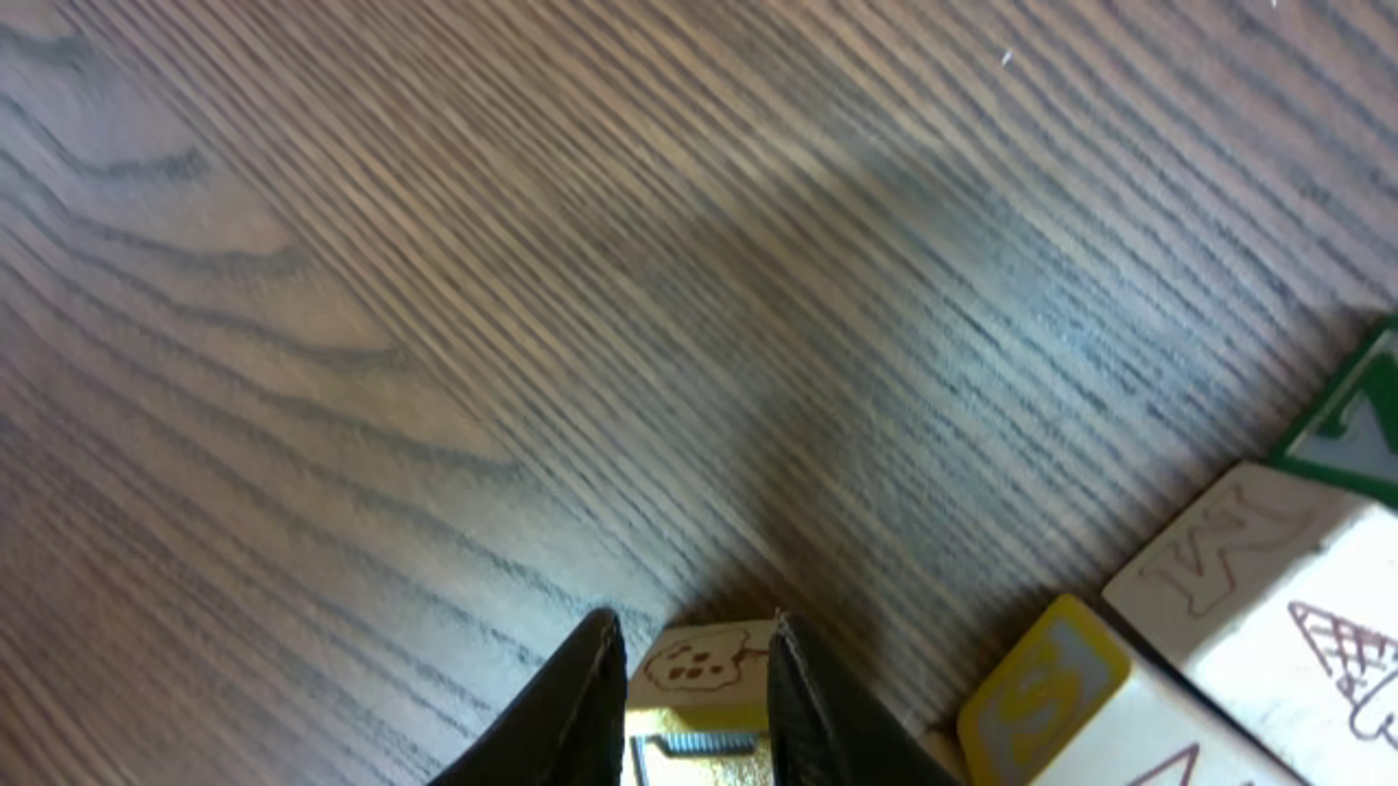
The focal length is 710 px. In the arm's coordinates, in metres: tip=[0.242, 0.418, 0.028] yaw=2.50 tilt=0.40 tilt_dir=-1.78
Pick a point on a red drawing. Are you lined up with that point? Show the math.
Red drawing: pixel (695, 667)
Spot straight below the gripper: (726, 567)
Error right in the image ≈ -0.004 m
Error up in the image ≈ -0.012 m
Image right, in the arm's axes = (cos(yaw), sin(yaw)) = (cos(2.50), sin(2.50)) = (-0.801, 0.598)
Image up, in the arm's axes = (-sin(yaw), cos(yaw)) = (-0.598, -0.801)
Move = error right × image right + error up × image up = -0.004 × (-0.801, 0.598) + (-0.012) × (-0.598, -0.801) = (0.010, 0.007) m
Target = tip + move = (0.242, 0.418) + (0.010, 0.007) = (0.252, 0.425) m
Length of the move = √(0.010² + 0.007²) = 0.012 m
Lined up (within 0.02 m)? 0.012 < 0.02, so yes
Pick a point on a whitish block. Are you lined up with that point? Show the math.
Whitish block: pixel (1254, 592)
Spot straight below the gripper: (726, 567)
Error right in the image ≈ 0.069 m
Error up in the image ≈ 0.011 m, after correcting for the viewing angle (in raw pixels, the point is below the landing spot)
Image right, in the arm's axes = (cos(yaw), sin(yaw)) = (cos(2.50), sin(2.50)) = (-0.801, 0.598)
Image up, in the arm's axes = (-sin(yaw), cos(yaw)) = (-0.598, -0.801)
Move = error right × image right + error up × image up = 0.069 × (-0.801, 0.598) + 0.011 × (-0.598, -0.801) = (-0.062, 0.032) m
Target = tip + move = (0.242, 0.418) + (-0.062, 0.032) = (0.180, 0.450) m
Length of the move = √((-0.062)² + 0.032²) = 0.070 m
Lined up (within 0.02 m)? 0.070 ≥ 0.02, so no
